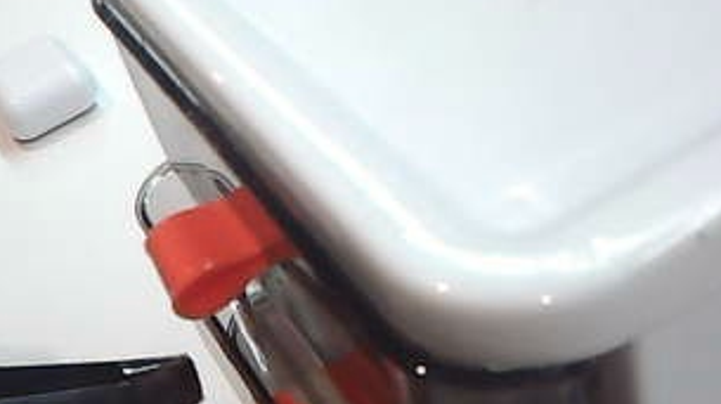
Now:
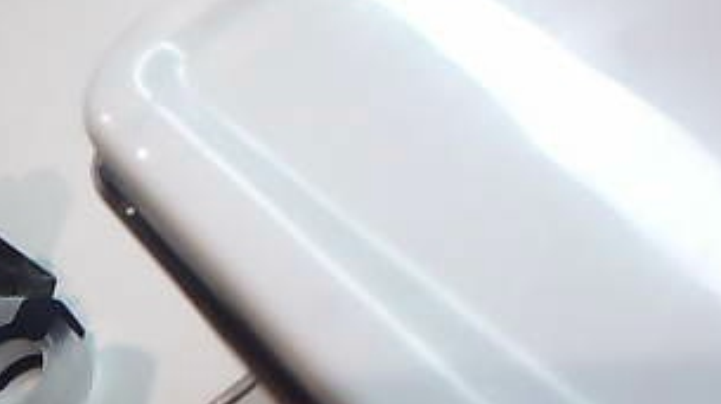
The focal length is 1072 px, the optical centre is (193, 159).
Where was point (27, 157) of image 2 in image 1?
out of view
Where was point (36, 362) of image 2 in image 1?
out of view
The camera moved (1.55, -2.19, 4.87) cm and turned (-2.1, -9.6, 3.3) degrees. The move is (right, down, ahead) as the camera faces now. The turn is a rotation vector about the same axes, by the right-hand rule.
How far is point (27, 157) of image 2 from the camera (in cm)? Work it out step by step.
Match in image 1: out of view, so can't triangulate
Estimated depth: about 45.6 cm
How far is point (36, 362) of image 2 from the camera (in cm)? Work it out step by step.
Match in image 1: out of view, so can't triangulate
Estimated depth: about 34.6 cm
